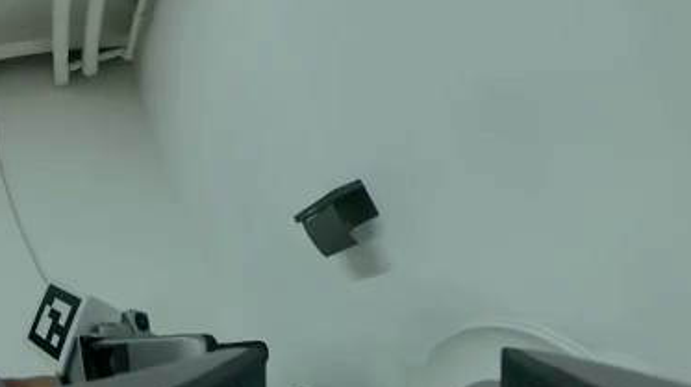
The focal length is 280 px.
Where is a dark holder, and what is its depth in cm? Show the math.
Location: (349, 206)
Edges: (311, 239), (372, 199)
Size in pixels = √((372 − 311)² + (239 − 199)²) = 73 px
Physical size ≈ 17.6 cm
Depth = focal length × physical size / size in pixels = 280 × 17.6 / 73 = 67.5 cm
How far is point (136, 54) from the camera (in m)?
1.291
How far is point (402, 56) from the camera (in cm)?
51.9
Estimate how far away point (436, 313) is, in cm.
66.3
